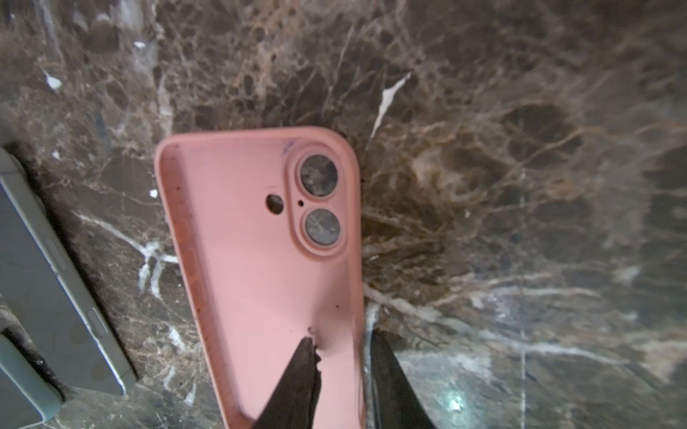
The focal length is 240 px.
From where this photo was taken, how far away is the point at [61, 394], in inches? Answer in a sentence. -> The camera is 7.5 in from the point at [61, 394].
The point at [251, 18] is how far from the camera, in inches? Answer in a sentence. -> The point at [251, 18] sits about 2.9 in away.
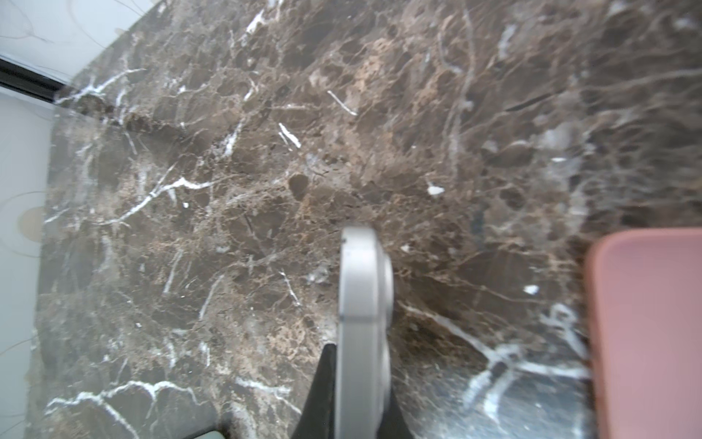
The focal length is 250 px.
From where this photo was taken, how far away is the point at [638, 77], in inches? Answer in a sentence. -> The camera is 3.7 in from the point at [638, 77].
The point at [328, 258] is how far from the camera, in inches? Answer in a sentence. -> The point at [328, 258] sits about 5.8 in away.
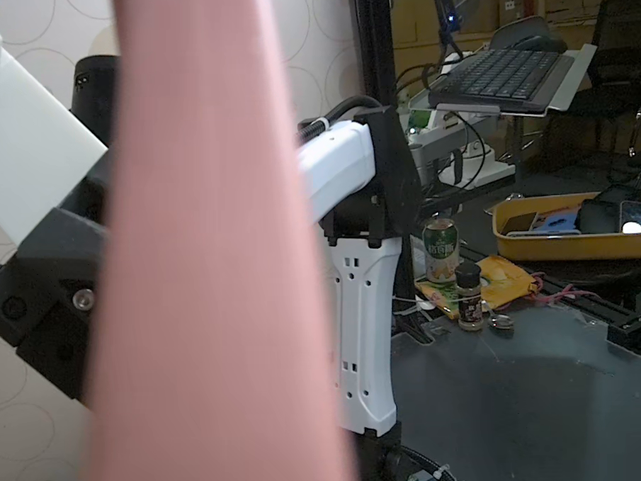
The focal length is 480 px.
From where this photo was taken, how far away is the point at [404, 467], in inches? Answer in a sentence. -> The camera is 20.6 in from the point at [404, 467].
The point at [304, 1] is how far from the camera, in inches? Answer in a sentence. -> The point at [304, 1] sits about 28.3 in away.
